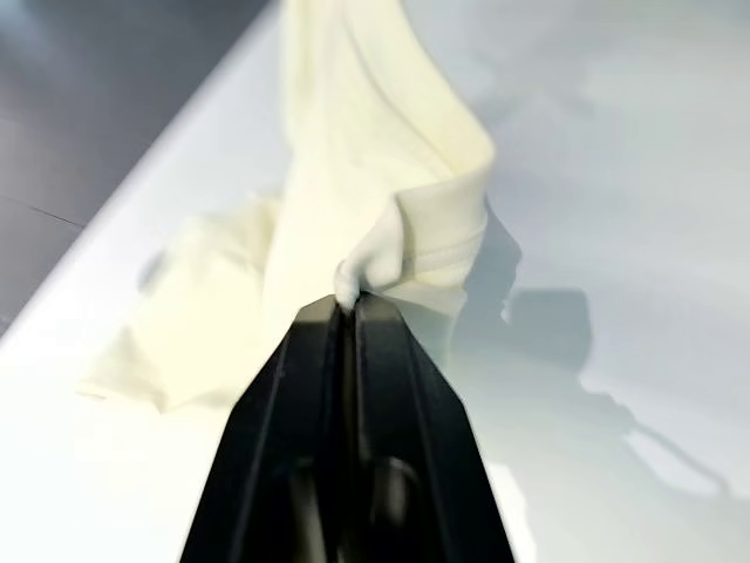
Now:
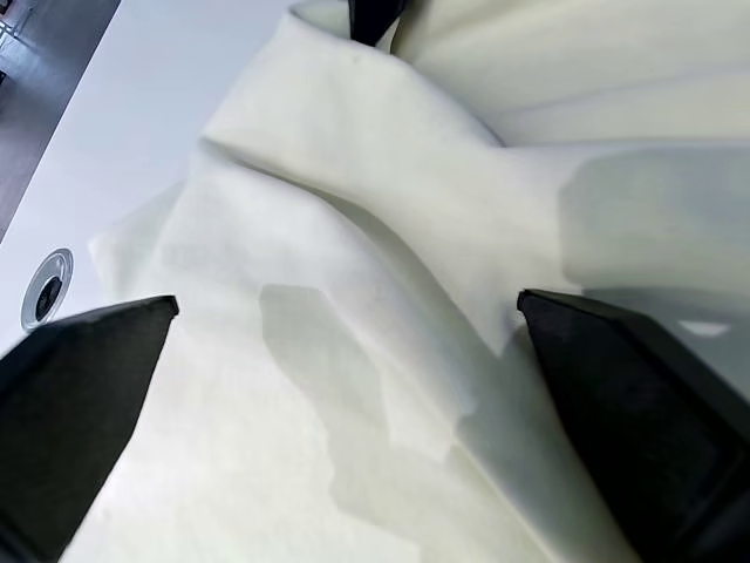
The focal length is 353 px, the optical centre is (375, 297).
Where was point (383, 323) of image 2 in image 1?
[467, 381]
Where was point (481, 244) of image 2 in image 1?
[507, 357]
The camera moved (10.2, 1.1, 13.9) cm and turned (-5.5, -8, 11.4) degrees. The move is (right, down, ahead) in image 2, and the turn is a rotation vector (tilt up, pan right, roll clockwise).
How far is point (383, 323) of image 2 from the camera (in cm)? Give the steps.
Match in image 1: (467, 381)
Lens distortion: small
Without the rotation = (467, 381) rotated by (5.5, 8, -11.4) degrees = (532, 324)
Disparity in x = 532 - 383 = 149 px
Pixels from centre = 532 - 375 = 157 px
Depth = (focal length * move right - pixels from centre * move ahead) / disparity = (353 * 10.2 - 157 * 13.9) / 149 = (3600.6 - 2182.3) / 149 = 1418.3 / 149 = 9.5 cm
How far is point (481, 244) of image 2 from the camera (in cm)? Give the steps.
Match in image 1: (507, 357)
Lens distortion: small
Without the rotation = (507, 357) rotated by (5.5, 8, -11.4) degrees = (572, 292)
Disparity in x = 572 - 481 = 91 px
Pixels from centre = 572 - 375 = 197 px
Depth = (focal length * move right - pixels from centre * move ahead) / disparity = (353 * 10.2 - 197 * 13.9) / 91 = (3600.6 - 2738.3) / 91 = 862.3 / 91 = 9.5 cm
